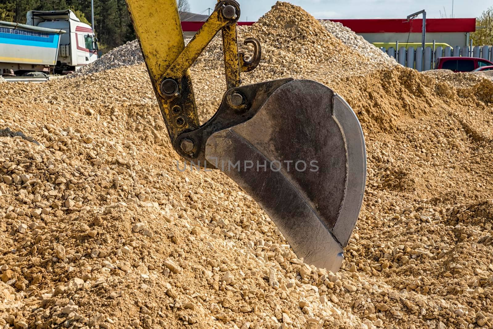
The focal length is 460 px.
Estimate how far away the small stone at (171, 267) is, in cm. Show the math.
Opposite edges: (164, 260), (180, 272)
Actual size ≈ 10.0 cm
Apparent size = √((180 - 164)² + (272 - 260)²) = 20 px
Depth = focal length × actual size / apparent size = 460 × 10.0 / 20 = 230.0 cm
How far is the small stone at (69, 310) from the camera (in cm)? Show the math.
Opposite edges: (61, 312), (77, 305)
Actual size ≈ 7.2 cm
Apparent size = √((77 - 61)² + (312 - 305)²) = 17 px
Depth = focal length × actual size / apparent size = 460 × 7.2 / 17 = 194.8 cm
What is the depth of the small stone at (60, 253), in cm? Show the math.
Opposite edges: (59, 244), (59, 259)
Actual size ≈ 7.9 cm
Apparent size = 259 - 244 = 15 px
Depth = focal length × actual size / apparent size = 460 × 7.9 / 15 = 242.3 cm
